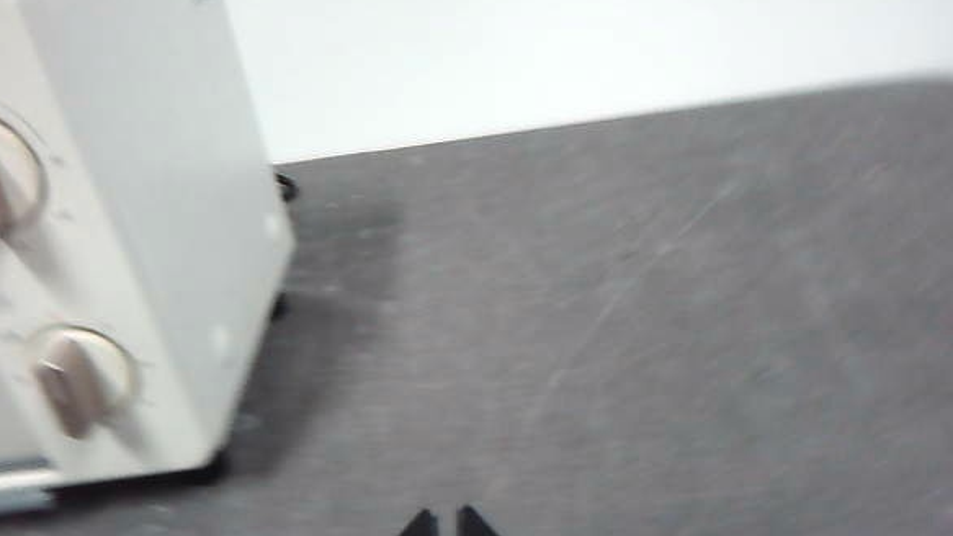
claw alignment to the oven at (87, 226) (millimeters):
left by 114, up by 25
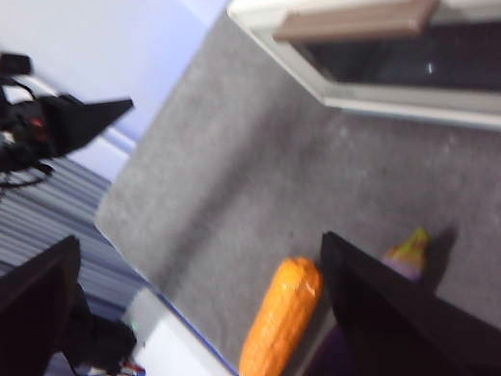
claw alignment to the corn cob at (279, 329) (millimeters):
right by 72, down by 228
